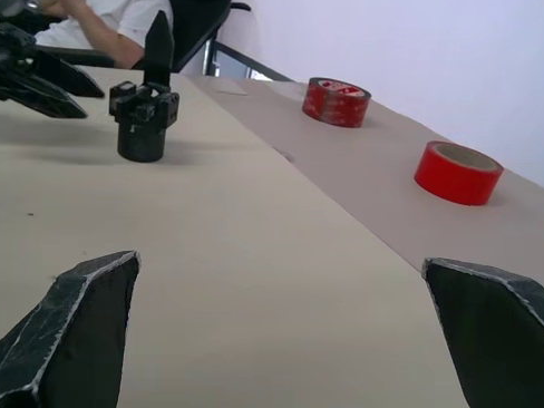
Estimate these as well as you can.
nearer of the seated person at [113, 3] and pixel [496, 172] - Pixel [496, 172]
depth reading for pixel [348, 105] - 690 mm
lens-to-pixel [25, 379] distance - 56 mm
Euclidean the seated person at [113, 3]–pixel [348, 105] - 742 mm
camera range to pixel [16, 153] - 379 mm
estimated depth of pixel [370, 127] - 744 mm
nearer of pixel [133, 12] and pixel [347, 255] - Pixel [347, 255]
